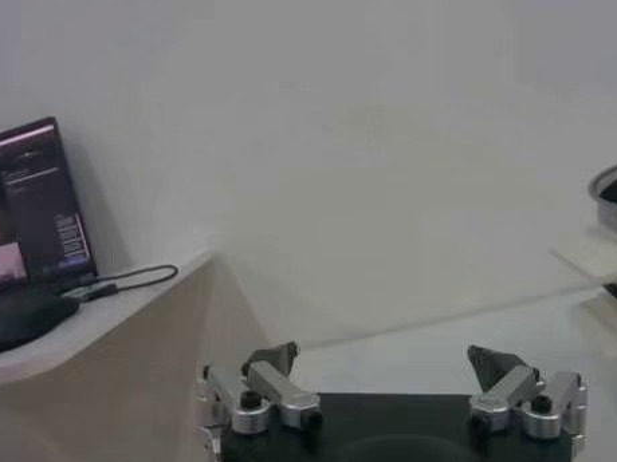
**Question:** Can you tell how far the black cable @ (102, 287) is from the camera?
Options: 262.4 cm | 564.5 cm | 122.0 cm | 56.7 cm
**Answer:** 56.7 cm

